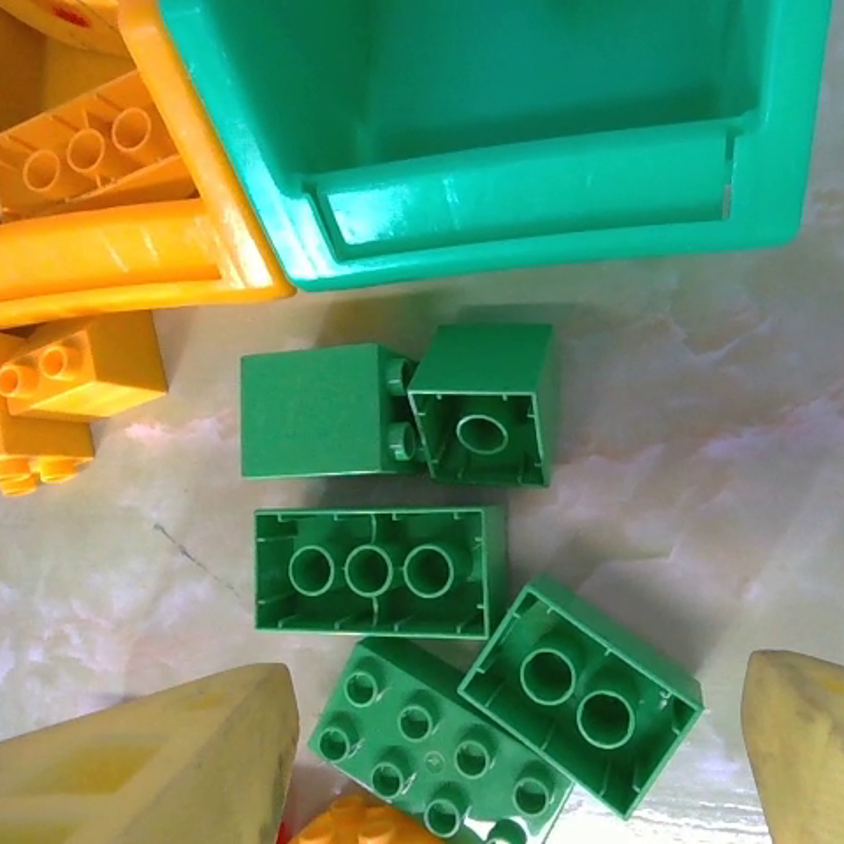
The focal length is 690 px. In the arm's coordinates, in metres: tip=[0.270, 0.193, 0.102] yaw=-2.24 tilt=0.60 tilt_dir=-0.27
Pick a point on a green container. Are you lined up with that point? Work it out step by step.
Green container: at (408, 139)
Spot straight below the gripper: (599, 604)
Offset right in the picture ~ -0.052 m
Offset up in the picture ~ 0.130 m
Picture right, in the arm's axes = (cos(yaw), sin(yaw)) = (cos(-2.24), sin(-2.24)) = (-0.620, -0.784)
Picture up, in the arm's axes = (-sin(yaw), cos(yaw)) = (0.784, -0.620)
Move = offset right * picture right + offset up * picture up = -0.052 * (-0.620, -0.784) + 0.130 * (0.784, -0.620) = (0.134, -0.040) m
New position = tip + move = (0.270, 0.193) + (0.134, -0.040) = (0.404, 0.153) m
Length of the move = sqrt(0.134**2 + (-0.040)**2) = 0.140 m
Lined up (within 0.02 m)? 0.140 >= 0.02, so no
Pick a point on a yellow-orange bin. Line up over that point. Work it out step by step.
Yellow-orange bin: at (101, 255)
Spot straight below the gripper: (599, 604)
Offset right in the picture ~ -0.122 m
Offset up in the picture ~ 0.091 m
Picture right, in the arm's axes = (cos(yaw), sin(yaw)) = (cos(-2.24), sin(-2.24)) = (-0.620, -0.784)
Picture up, in the arm's axes = (-sin(yaw), cos(yaw)) = (0.784, -0.620)
Move = offset right * picture right + offset up * picture up = -0.122 * (-0.620, -0.784) + 0.091 * (0.784, -0.620) = (0.147, 0.039) m
New position = tip + move = (0.270, 0.193) + (0.147, 0.039) = (0.417, 0.232) m
Length of the move = sqrt(0.147**2 + 0.039**2) = 0.152 m
Lined up already (within 0.02 m)? 0.152 >= 0.02, so no
